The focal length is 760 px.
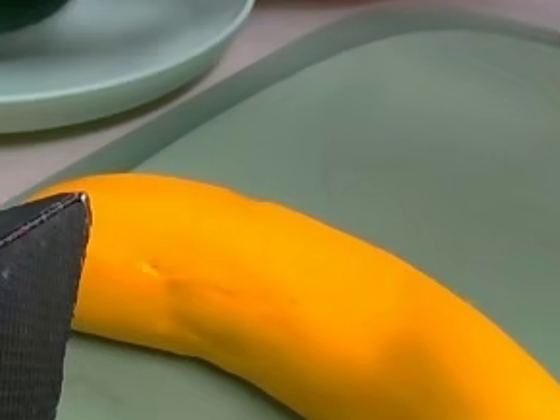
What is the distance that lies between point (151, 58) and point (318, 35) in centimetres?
7.7

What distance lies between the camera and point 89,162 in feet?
0.808

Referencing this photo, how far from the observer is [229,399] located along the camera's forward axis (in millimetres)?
178

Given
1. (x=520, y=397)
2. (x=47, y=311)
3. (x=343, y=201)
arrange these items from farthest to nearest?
(x=343, y=201) > (x=520, y=397) > (x=47, y=311)

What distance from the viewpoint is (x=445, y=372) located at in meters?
0.147

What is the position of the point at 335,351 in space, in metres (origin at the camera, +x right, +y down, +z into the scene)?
(0.011, 0.028, 0.154)

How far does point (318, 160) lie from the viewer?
25.4cm

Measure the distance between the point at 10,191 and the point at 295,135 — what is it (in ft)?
0.316

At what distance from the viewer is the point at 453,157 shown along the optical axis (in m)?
0.259

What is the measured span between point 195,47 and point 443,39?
109 millimetres

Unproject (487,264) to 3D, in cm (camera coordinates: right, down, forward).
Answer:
(6.0, 1.6, 21.8)

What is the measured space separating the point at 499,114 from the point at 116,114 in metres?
0.142

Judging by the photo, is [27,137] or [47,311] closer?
[47,311]

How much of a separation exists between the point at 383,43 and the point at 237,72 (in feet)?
0.222

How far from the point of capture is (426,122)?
27.5 centimetres

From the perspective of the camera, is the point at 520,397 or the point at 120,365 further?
the point at 120,365

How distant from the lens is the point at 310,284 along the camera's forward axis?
0.533ft

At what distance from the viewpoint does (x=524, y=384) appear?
0.144 meters

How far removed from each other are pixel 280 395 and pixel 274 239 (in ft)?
0.112

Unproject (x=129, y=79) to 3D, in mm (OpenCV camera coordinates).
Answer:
(-51, -45, 255)

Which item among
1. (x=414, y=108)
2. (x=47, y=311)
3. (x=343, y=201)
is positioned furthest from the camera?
(x=414, y=108)

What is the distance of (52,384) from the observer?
0.088 meters

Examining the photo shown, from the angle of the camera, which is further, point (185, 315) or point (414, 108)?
point (414, 108)
